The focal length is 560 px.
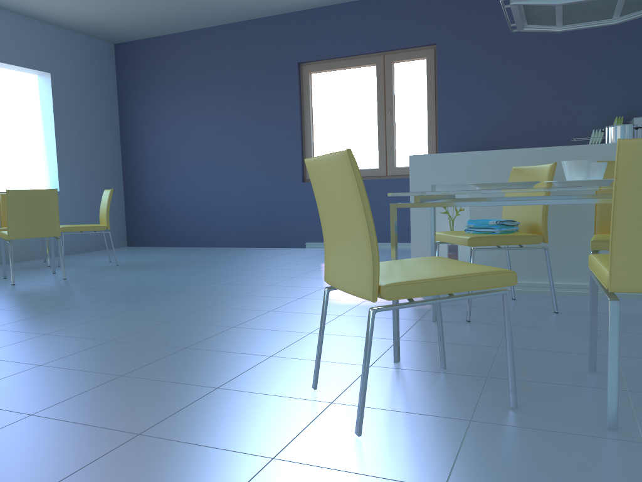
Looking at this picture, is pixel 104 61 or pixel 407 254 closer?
pixel 407 254

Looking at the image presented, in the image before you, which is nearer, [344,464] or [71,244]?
[344,464]

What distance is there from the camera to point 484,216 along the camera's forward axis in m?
3.15

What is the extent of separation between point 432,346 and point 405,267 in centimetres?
63

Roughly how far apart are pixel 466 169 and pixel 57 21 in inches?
193

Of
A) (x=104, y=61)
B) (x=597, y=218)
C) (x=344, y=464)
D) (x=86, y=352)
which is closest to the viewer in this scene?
(x=344, y=464)

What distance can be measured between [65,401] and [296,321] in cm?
115

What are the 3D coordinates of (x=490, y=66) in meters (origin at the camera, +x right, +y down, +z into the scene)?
(1.56, -1.61, 5.13)

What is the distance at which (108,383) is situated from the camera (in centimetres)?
182

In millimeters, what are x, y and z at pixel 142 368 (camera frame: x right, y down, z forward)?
(-637, 452, 1978)

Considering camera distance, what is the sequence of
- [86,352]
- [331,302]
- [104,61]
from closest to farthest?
[86,352], [331,302], [104,61]

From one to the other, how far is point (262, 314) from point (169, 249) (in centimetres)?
397

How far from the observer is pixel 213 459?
1.27m

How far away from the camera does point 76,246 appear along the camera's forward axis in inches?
249

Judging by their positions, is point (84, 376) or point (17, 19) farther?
point (17, 19)

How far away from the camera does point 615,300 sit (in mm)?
1363

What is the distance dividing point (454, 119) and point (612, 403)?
4.28 m

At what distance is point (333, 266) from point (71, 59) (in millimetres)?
5877

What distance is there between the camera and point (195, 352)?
2.15m

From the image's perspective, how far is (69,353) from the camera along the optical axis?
221cm

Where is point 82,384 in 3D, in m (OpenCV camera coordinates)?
(-0.78, 0.47, 1.83)

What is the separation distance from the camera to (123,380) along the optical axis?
1.86 meters

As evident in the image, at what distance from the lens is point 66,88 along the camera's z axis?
20.3 ft
